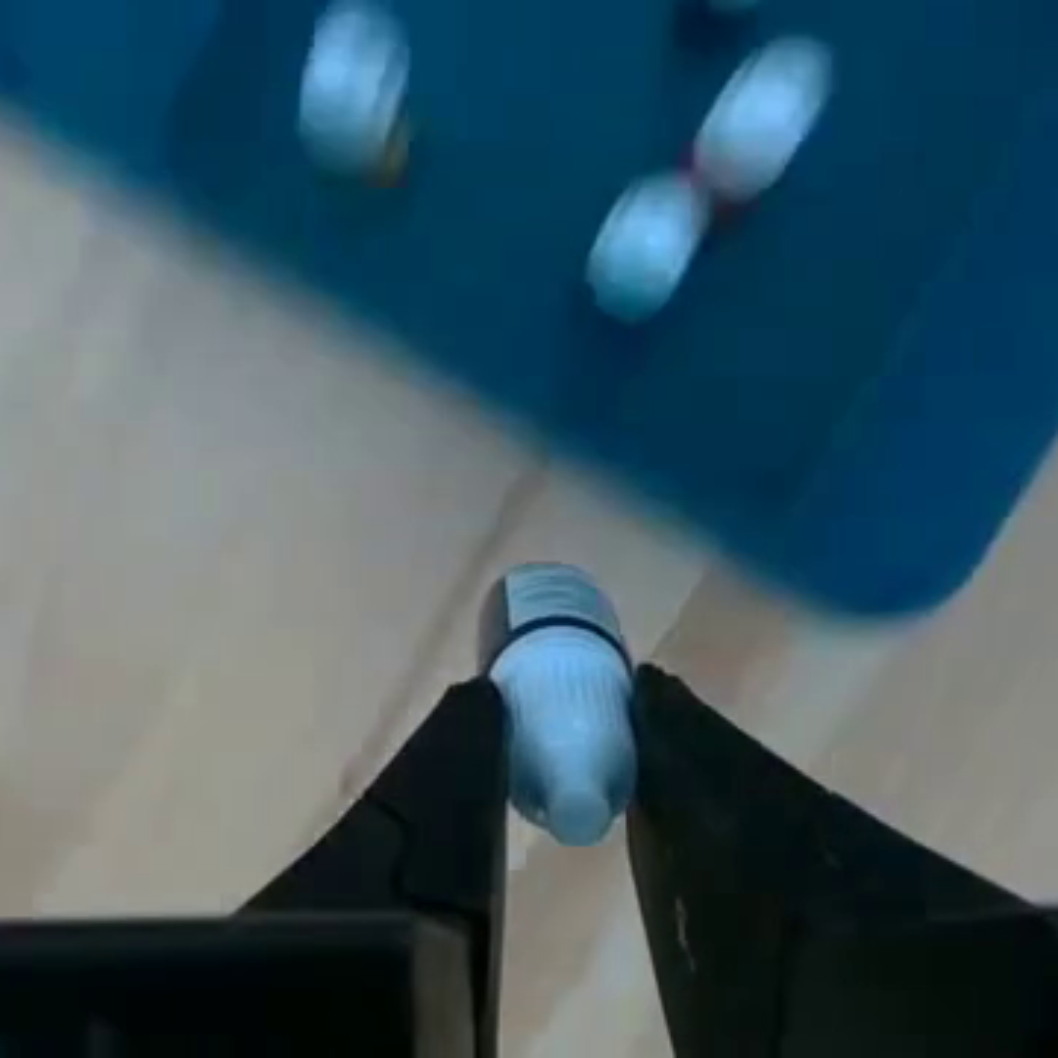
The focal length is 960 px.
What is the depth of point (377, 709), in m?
0.218
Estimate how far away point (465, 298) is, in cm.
20.9
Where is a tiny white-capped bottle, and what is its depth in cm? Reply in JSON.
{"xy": [559, 706], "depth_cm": 9.5}
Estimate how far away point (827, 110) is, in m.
0.205
